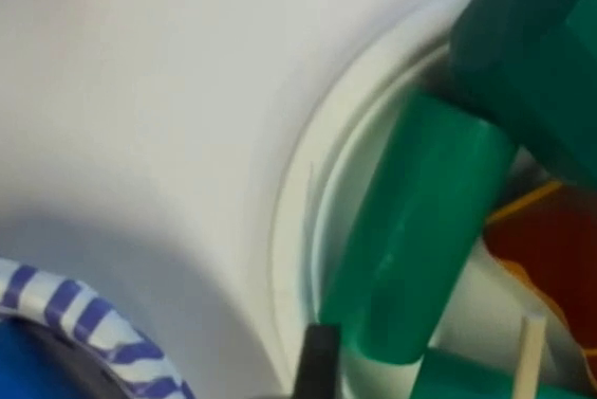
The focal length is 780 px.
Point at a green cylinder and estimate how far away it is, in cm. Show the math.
Position in the image: (448, 156)
Edges: (359, 351), (468, 113)
Size in the image = √((468 - 359)² + (351 - 113)²) = 262 px
True size ≈ 6.1 cm
Distance from the camera = focal length × true size / size in the image = 780 × 6.1 / 262 = 18.2 cm
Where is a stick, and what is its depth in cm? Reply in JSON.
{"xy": [533, 325], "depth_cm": 18.5}
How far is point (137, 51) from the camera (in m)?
0.21
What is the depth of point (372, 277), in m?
0.18
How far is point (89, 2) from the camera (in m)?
0.21
